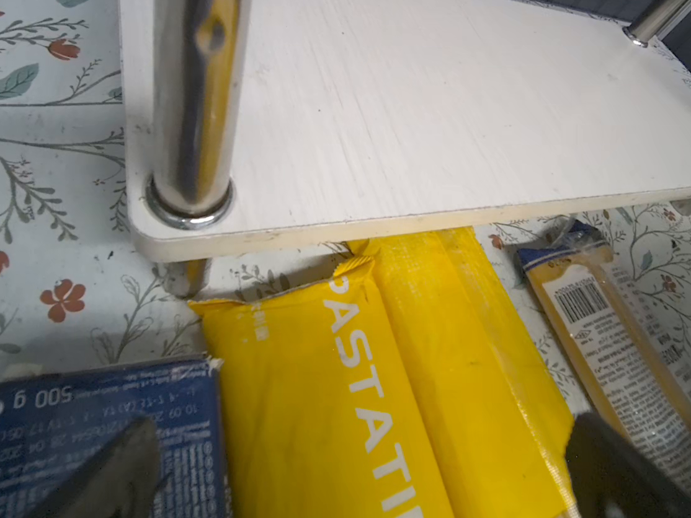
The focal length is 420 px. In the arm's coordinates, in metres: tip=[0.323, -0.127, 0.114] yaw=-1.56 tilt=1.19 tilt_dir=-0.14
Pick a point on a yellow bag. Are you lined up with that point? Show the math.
Yellow bag: at (297, 438)
Where the gripper would land if lowered vertically: (291, 483)
Gap right in the image ≈ 0.001 m
Gap up in the image ≈ 0.014 m
Image right, in the arm's axes = (cos(yaw), sin(yaw)) = (cos(-1.56), sin(-1.56)) = (0.011, -1.000)
Image up, in the arm's axes = (-sin(yaw), cos(yaw)) = (1.000, 0.011)
Move = gap right · image right + gap up · image up = 0.001 · (0.011, -1.000) + 0.014 · (1.000, 0.011) = (0.014, -0.001) m
New position = tip + move = (0.323, -0.127) + (0.014, -0.001) = (0.337, -0.128) m
Length of the move = √(0.014² + (-0.001)²) = 0.014 m
Lined up (within 0.02 m)? 0.014 < 0.02, so yes
